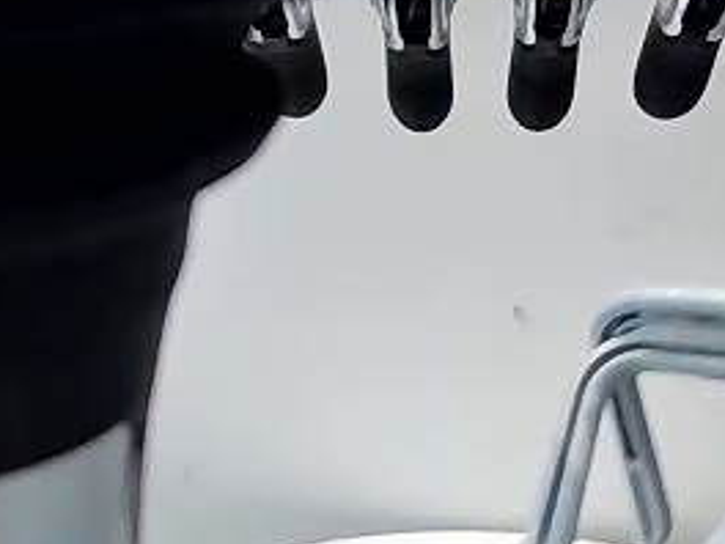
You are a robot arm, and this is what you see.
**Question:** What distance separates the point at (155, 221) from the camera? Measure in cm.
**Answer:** around 6.3 cm

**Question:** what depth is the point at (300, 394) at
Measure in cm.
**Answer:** around 66.1 cm

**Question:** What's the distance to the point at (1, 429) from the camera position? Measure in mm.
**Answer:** around 63 mm

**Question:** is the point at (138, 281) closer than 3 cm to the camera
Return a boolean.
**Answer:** false

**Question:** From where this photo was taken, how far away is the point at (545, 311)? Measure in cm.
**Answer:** around 59.1 cm

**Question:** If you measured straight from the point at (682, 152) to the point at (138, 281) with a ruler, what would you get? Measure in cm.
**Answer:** around 53.4 cm

